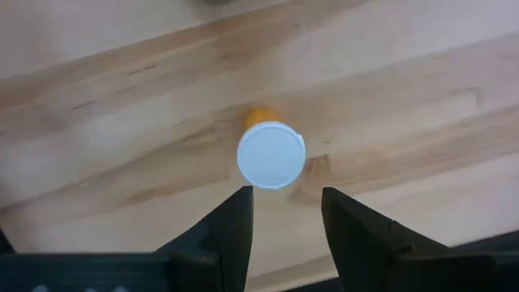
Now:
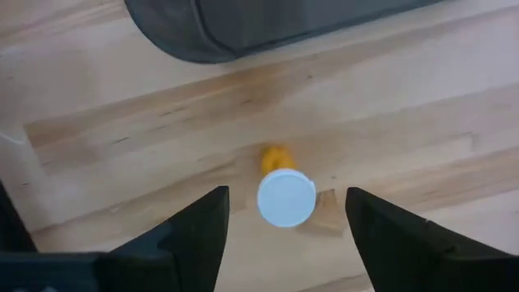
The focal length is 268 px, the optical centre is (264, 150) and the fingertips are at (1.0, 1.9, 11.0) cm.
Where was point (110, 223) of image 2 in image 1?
[80, 198]
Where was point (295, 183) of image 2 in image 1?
[280, 137]
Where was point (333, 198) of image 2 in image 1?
[327, 165]
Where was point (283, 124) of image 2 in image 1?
[268, 82]
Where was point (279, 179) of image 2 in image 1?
[261, 134]
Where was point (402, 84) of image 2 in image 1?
[400, 34]
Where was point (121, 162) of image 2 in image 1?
[89, 130]
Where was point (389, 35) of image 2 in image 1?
out of view
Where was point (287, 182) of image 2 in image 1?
[270, 136]
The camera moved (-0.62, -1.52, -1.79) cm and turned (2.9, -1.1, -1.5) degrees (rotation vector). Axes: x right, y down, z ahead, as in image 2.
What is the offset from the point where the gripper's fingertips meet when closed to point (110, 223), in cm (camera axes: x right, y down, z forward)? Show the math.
Same point in image 1: (80, 198)
Lens distortion: small
Corrected for the turn = (80, 198) rotated by (-2.9, 1.1, 1.5) degrees = (84, 207)
Shift in x = 84 - 110 = -26 px
Pixels from centre = 84 - 264 = -180 px
Depth = (focal length * move right - pixels from centre * move ahead) / shift = (268 * (-0.62) - (-180) * (-1.79)) / (-26) = (-166.16 - 322.2) / (-26) = -488.36 / (-26) = 18.8 cm
Right of the camera ≈ -11.0 cm
Down from the camera ≈ 5.1 cm
Offset = (right, down, depth) - fingertips = (-11.0, 5.1, 18.8) - (1.0, 1.9, 11.0) = (-12.0, 3.2, 7.8) cm
Would closing now pinch that exact spot? no
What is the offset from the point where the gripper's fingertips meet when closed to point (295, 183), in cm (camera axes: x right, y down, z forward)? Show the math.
Same point in image 1: (280, 137)
Lens distortion: small
Corrected for the turn = (280, 137) rotated by (-2.9, 1.1, 1.5) degrees = (285, 151)
Shift in y = 151 - 183 = -32 px
Pixels from centre = 151 - 150 = 1 px
Depth = (focal length * move down - pixels from centre * move ahead) / shift = (268 * (-1.52) - 1 * (-1.79)) / (-32) = (-407.36 - (-1.79)) / (-32) = -405.57 / (-32) = 12.7 cm
Right of the camera = (x - centre x) * depth / focal length = (295 - 264) * 12.7 / 268 = 1.5 cm
Down from the camera = (y - centre y) * depth / focal length = (183 - 150) * 12.7 / 268 = 1.6 cm
Offset = (right, down, depth) - fingertips = (1.5, 1.6, 12.7) - (1.0, 1.9, 11.0) = (0.5, -0.3, 1.7) cm
Would closing now pinch that exact spot? no
